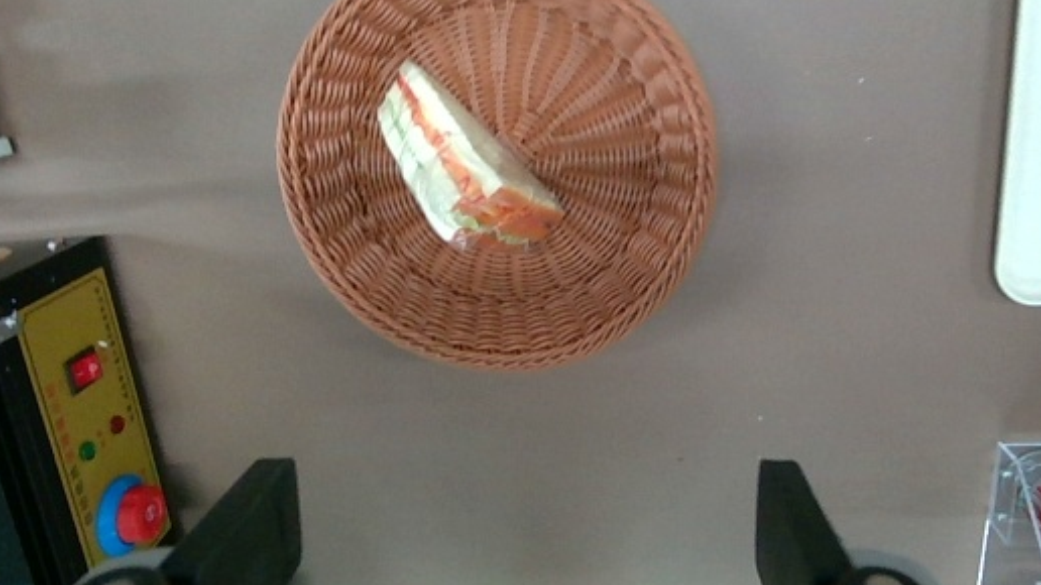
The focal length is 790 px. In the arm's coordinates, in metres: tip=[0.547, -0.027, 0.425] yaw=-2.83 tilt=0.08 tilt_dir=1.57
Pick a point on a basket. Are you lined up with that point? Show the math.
Basket: pixel (557, 55)
Spot straight below the gripper: (585, 159)
Error right in the image ≈ -0.018 m
Error up in the image ≈ 0.073 m
Image right, in the arm's axes = (cos(yaw), sin(yaw)) = (cos(-2.83), sin(-2.83)) = (-0.952, -0.307)
Image up, in the arm's axes = (-sin(yaw), cos(yaw)) = (0.307, -0.952)
Move = error right × image right + error up × image up = -0.018 × (-0.952, -0.307) + 0.073 × (0.307, -0.952) = (0.040, -0.064) m
Goal = tip + move = (0.547, -0.027) + (0.040, -0.064) = (0.587, -0.091) m
Length of the move = √(0.040² + (-0.064)²) = 0.075 m
Lined up (within 0.02 m)? 0.075 ≥ 0.02, so no
